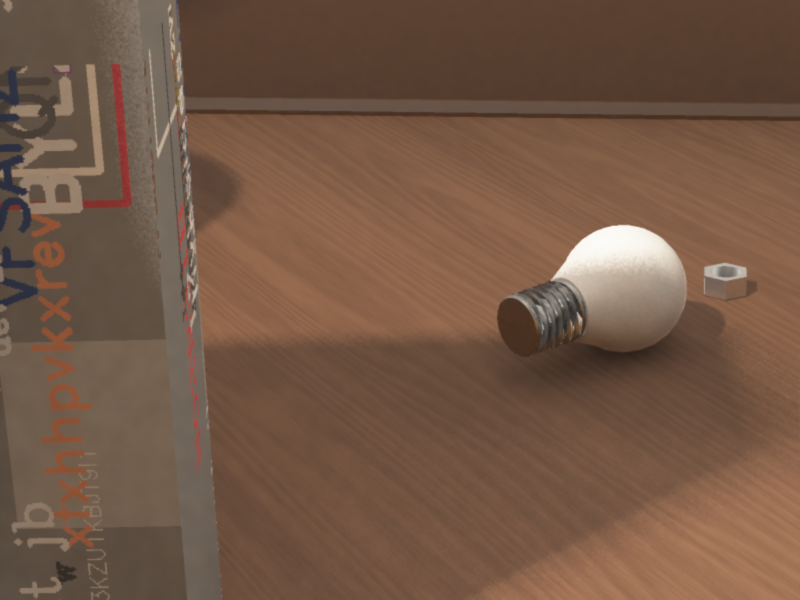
How far away from the viewer does the point at (513, 48) sit?

0.592 m

How far from the camera would you say the nut at (725, 281) is?

0.483 m

Tell me how far into the scene the point at (785, 22) sits, measured from the camera.

0.572 m

